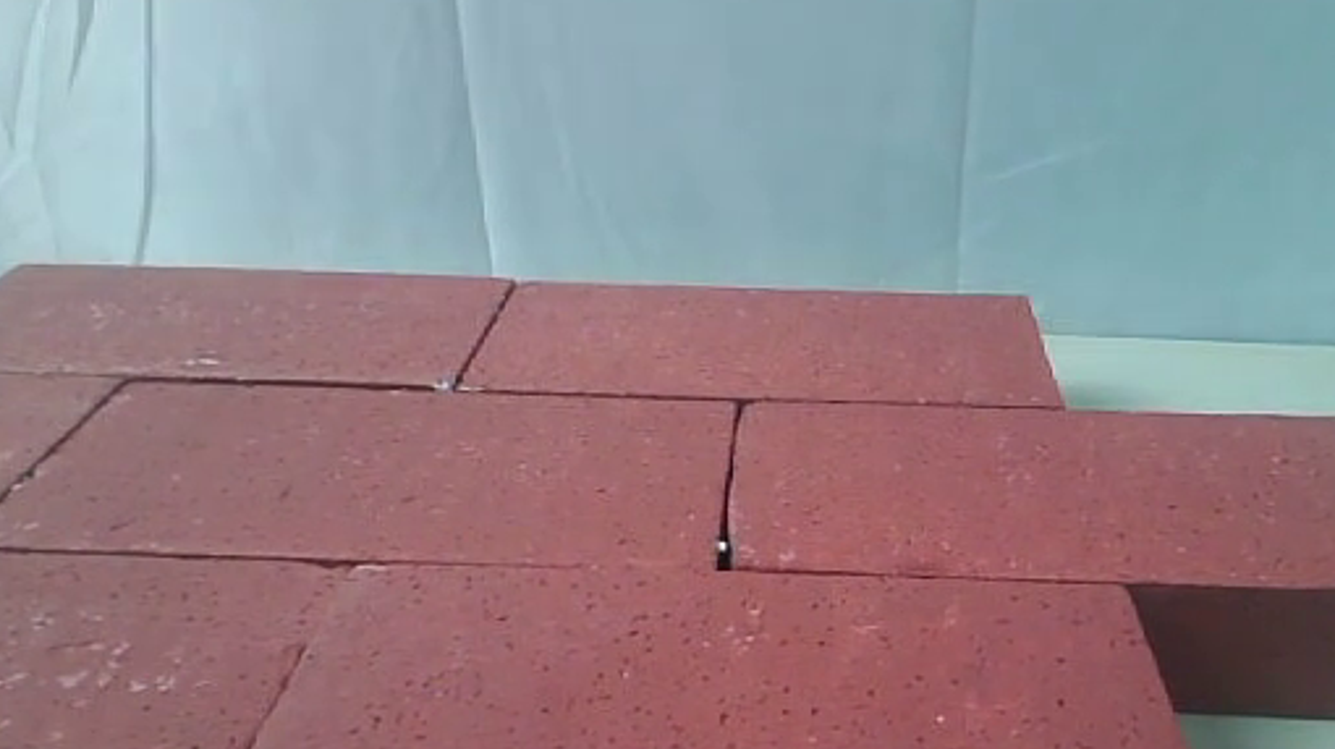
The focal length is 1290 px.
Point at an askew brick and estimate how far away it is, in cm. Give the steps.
Location: (503, 708)
Edges: (284, 697), (1178, 734)
Apparent size = √((1178 − 284)² + (734 − 697)²) = 895 px
True size ≈ 23.4 cm
Distance = focal length × true size ÷ apparent size = 1290 × 23.4 ÷ 895 = 33.7 cm
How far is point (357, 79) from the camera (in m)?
0.669
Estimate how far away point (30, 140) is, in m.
0.707
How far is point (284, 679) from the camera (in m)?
0.350
